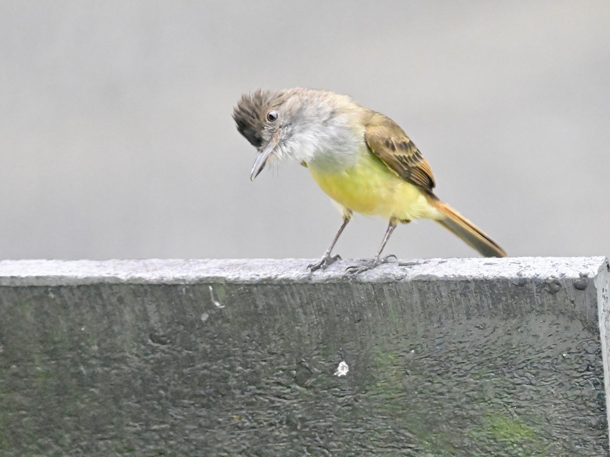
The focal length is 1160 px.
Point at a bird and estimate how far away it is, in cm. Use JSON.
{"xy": [351, 162], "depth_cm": 57.9}
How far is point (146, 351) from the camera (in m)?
0.411
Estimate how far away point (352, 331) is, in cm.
40.3
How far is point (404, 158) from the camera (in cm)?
60.0
